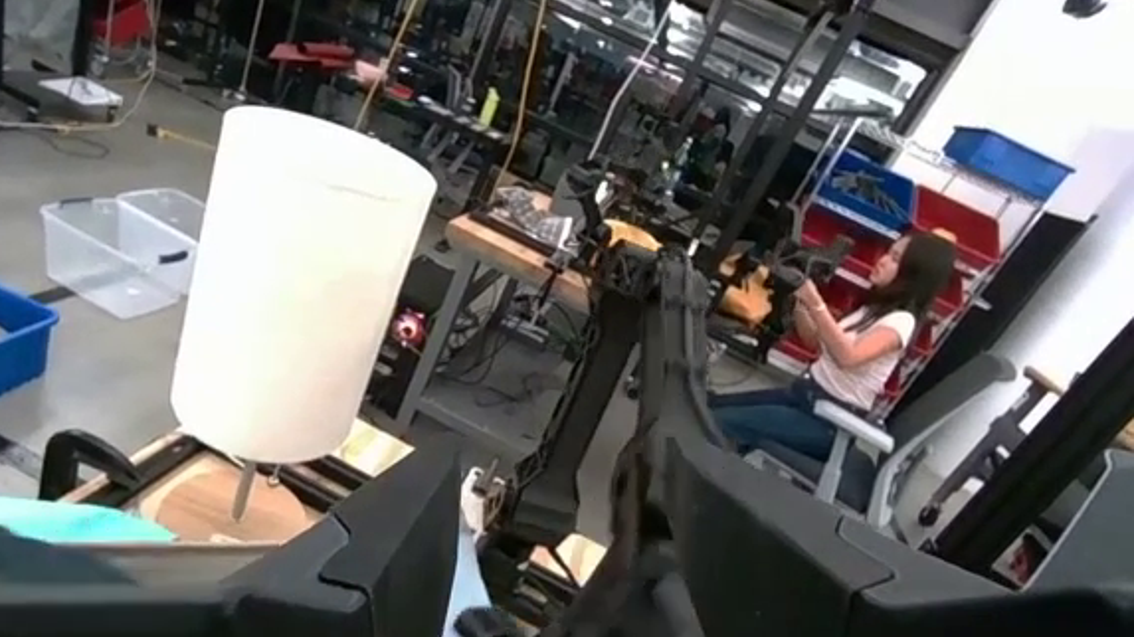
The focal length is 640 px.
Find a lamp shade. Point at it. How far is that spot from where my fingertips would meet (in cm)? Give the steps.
Where the fingertips would meet: pixel (566, 467), depth ≈ 11.0 cm
Lamp shade: pixel (317, 202), depth ≈ 43.6 cm
Forward = object depth - fingertip depth = 43.6 - 11.0 = 32.6 cm
Right of the fingertips ≈ -13.9 cm
Down from the fingertips ≈ -12.3 cm
Distance = √(forward² + right² + down²) = √(32.6² + (-13.9)² + (-12.3)²) = 37.5 cm
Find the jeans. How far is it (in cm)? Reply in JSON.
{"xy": [762, 426], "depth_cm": 240.1}
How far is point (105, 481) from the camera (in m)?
0.627
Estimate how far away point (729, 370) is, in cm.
367.7
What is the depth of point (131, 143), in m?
3.491
